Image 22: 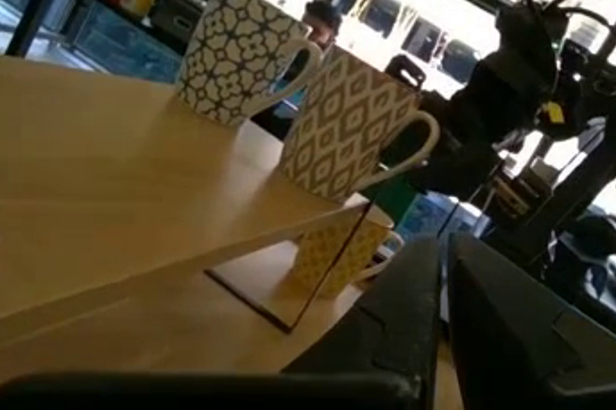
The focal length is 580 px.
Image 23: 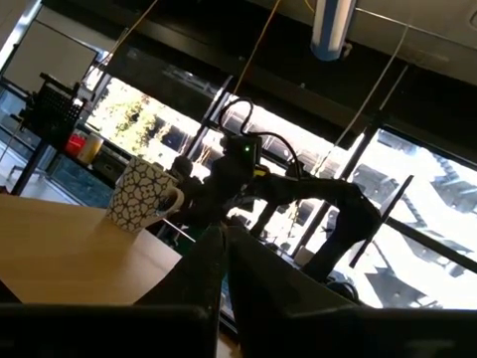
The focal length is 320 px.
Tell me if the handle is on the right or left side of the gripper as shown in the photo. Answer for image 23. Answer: left
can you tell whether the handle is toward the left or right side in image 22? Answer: right
